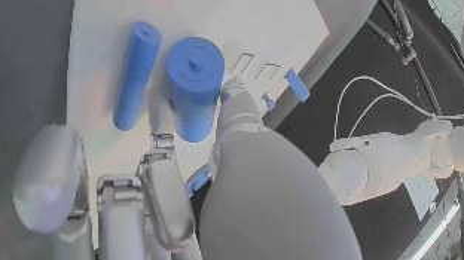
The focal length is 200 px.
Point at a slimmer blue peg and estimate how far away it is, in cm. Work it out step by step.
Pixel: (134, 75)
Endpoints: (120, 130), (149, 24)
Size in pixels = √((149 - 120)² + (130 - 24)²) = 110 px
True size ≈ 4.9 cm
Distance = focal length · true size / size in pixels = 200 · 4.9 / 110 = 8.9 cm
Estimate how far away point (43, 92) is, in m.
0.074
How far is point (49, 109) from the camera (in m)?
0.082
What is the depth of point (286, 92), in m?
0.421
